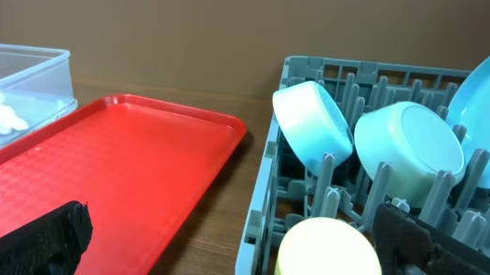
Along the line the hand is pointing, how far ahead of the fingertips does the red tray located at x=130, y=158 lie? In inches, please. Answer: around 11.4 in
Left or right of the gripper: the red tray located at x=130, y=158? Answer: left
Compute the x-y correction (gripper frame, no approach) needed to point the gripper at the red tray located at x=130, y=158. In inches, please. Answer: left 5.7 in and down 6.9 in
